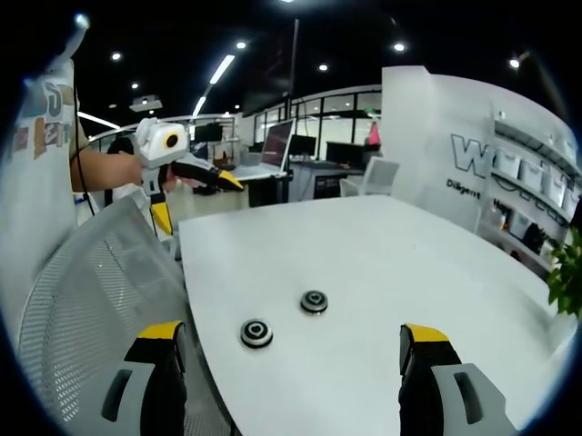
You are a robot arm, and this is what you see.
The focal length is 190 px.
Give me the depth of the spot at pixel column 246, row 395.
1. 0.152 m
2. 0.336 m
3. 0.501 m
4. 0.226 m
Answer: 1. 0.152 m
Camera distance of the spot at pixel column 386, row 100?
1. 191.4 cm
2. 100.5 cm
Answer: 1. 191.4 cm
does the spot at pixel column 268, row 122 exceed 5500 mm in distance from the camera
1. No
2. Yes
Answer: 1. No
